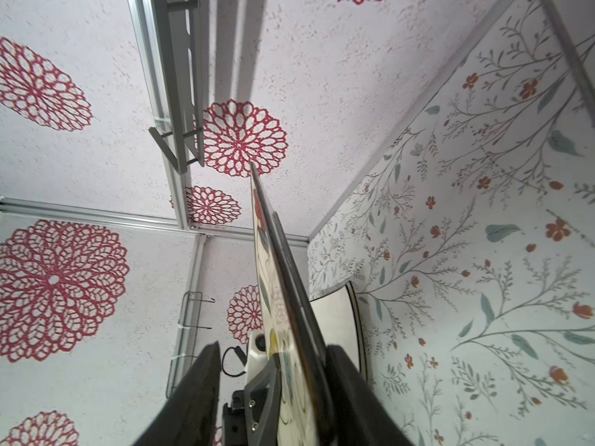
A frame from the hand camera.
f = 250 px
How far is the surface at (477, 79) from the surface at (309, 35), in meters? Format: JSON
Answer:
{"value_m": 0.222}
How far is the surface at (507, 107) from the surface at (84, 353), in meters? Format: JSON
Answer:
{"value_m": 0.936}
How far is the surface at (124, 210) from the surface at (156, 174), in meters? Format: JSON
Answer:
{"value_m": 0.248}
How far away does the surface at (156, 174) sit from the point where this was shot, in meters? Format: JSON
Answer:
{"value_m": 0.588}
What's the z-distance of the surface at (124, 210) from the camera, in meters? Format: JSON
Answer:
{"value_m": 0.727}
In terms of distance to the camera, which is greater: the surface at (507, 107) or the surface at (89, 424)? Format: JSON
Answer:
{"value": "surface at (89, 424)"}
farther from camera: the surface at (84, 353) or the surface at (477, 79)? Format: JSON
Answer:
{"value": "surface at (84, 353)"}
